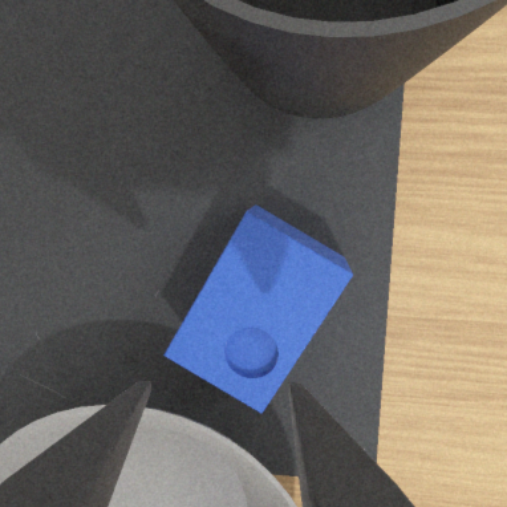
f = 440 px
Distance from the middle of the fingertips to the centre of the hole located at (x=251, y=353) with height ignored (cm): 0.9
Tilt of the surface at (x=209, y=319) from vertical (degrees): 90
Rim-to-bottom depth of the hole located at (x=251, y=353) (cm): 0.4
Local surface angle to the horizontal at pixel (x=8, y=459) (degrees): 56
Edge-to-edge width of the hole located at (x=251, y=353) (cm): 2.2
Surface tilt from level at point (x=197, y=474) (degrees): 0
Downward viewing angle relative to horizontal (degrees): 78
